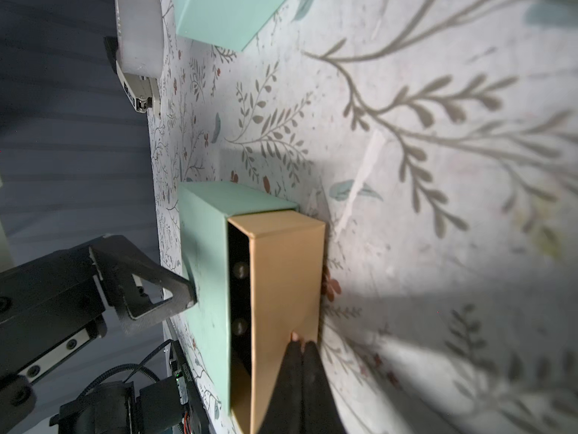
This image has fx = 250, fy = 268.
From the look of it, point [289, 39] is 11 centimetres from the camera.
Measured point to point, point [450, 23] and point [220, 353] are 14 centimetres apart.
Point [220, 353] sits 12 centimetres from the camera.
